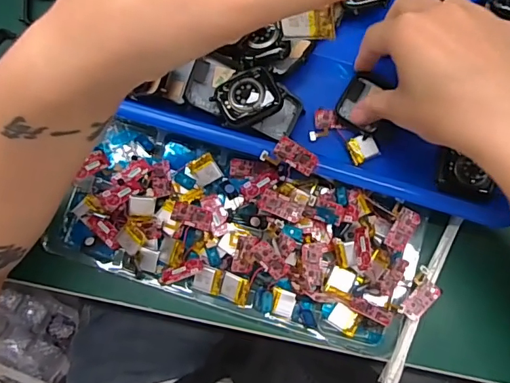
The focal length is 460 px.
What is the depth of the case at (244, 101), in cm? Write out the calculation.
Endpoints: (219, 111), (277, 83)
Physical size ≈ 4.4 cm
Apparent size = √((277 - 219)² + (111 - 83)²) = 64 px
Distance = focal length · physical size / apparent size = 460 · 4.4 / 64 = 31.6 cm
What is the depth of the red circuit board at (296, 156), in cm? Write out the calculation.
Endpoints: (276, 144), (315, 168)
Physical size ≈ 3.0 cm
Apparent size = √((315 - 276)² + (168 - 144)²) = 46 px
Distance = focal length · physical size / apparent size = 460 · 3.0 / 46 = 30.0 cm
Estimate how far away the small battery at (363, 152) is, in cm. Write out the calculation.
Endpoints: (349, 154), (375, 142)
Physical size ≈ 2.1 cm
Apparent size = √((375 - 349)² + (154 - 142)²) = 29 px
Distance = focal length · physical size / apparent size = 460 · 2.1 / 29 = 33.3 cm
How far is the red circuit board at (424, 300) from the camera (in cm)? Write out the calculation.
Endpoints: (435, 284), (406, 316)
Physical size ≈ 3.0 cm
Apparent size = √((435 - 406)² + (316 - 284)²) = 43 px
Distance = focal length · physical size / apparent size = 460 · 3.0 / 43 = 32.1 cm
